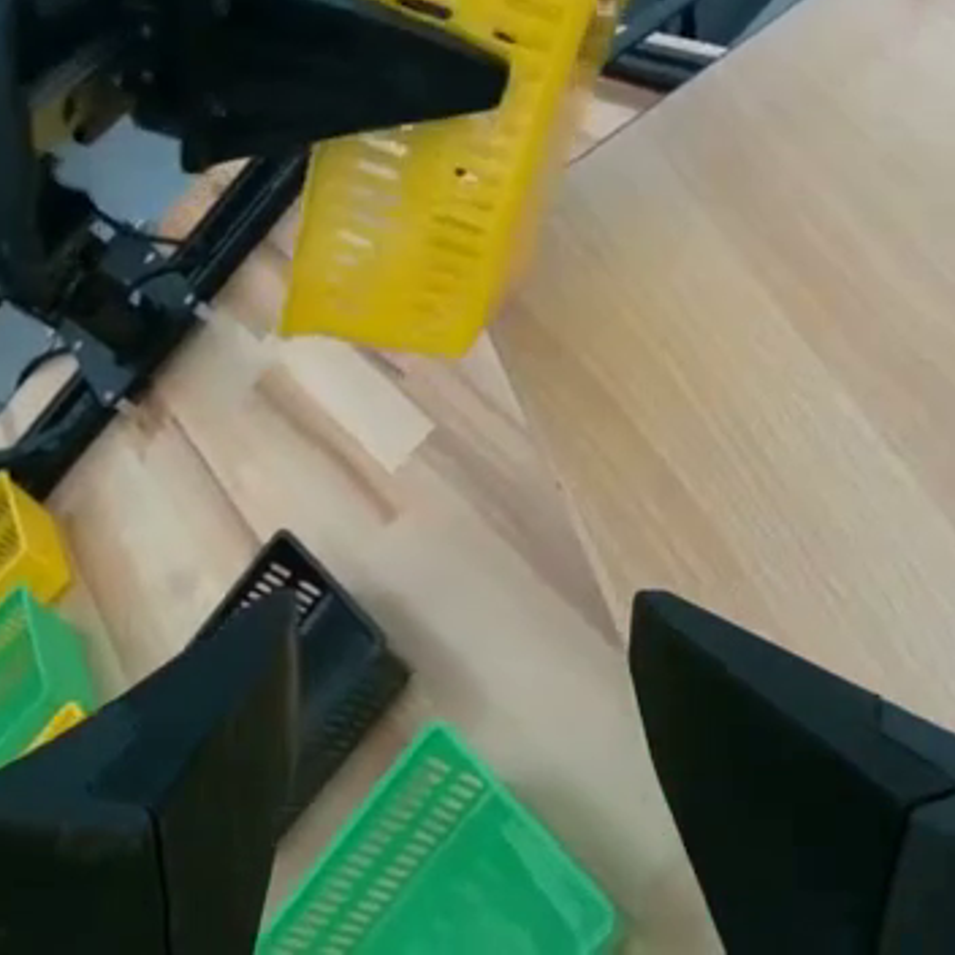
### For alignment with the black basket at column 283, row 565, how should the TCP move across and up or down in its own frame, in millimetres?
Move 76 millimetres left and 170 millimetres down.

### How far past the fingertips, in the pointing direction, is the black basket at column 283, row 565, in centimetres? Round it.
It's 36 centimetres.

